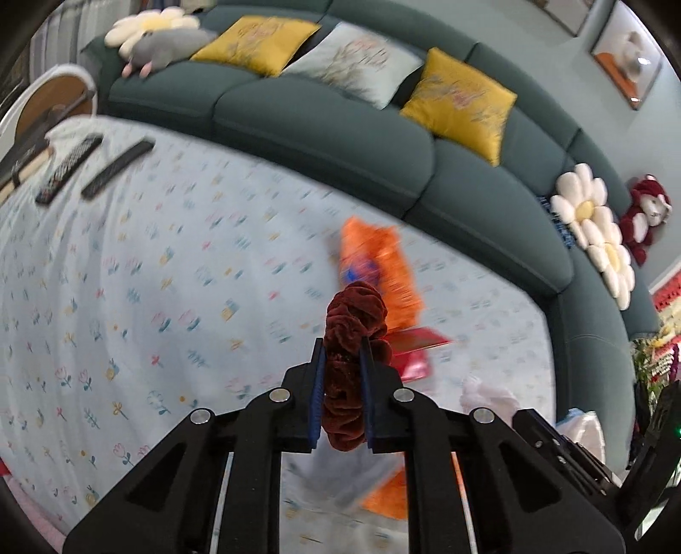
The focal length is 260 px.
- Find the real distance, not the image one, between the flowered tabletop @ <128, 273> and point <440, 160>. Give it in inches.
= 32.8
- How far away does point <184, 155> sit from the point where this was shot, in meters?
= 0.320
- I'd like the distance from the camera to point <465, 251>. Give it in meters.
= 0.762
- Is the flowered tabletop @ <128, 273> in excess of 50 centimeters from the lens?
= no
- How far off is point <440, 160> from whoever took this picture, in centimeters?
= 72.8
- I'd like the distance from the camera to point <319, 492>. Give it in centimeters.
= 16.4
